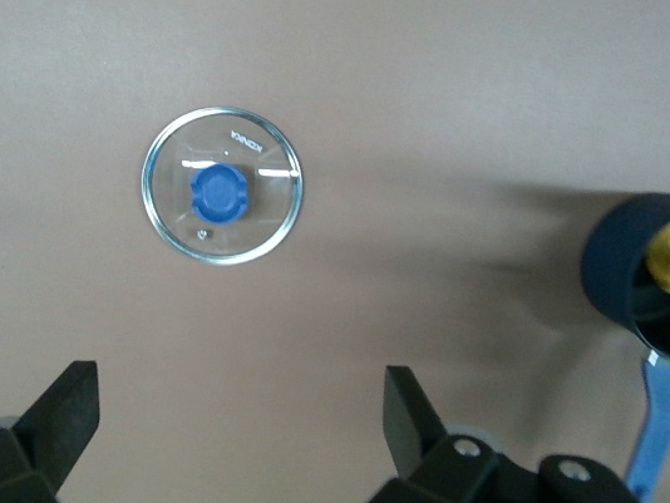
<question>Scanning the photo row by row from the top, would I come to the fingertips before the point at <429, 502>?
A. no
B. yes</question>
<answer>B. yes</answer>
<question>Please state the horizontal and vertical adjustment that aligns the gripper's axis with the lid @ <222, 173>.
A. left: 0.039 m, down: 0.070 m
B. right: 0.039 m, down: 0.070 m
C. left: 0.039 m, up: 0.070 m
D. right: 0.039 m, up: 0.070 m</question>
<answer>C. left: 0.039 m, up: 0.070 m</answer>
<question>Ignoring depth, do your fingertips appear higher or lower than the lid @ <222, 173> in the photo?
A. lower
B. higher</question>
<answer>A. lower</answer>
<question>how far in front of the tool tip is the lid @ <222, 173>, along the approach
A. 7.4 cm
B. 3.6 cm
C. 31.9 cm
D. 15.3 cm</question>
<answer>C. 31.9 cm</answer>
